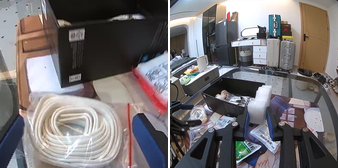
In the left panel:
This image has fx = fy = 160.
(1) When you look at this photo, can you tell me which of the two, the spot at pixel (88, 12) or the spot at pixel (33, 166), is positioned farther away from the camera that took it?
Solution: spot at pixel (88, 12)
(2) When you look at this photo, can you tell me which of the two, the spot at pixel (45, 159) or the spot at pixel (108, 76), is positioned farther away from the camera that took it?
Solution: spot at pixel (108, 76)
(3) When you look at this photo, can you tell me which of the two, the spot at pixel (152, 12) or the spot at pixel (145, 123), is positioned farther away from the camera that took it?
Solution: spot at pixel (152, 12)
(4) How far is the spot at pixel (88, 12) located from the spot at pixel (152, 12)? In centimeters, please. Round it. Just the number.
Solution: 10
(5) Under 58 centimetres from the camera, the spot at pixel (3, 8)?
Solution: Yes.
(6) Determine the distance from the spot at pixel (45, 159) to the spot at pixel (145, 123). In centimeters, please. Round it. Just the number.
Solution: 8
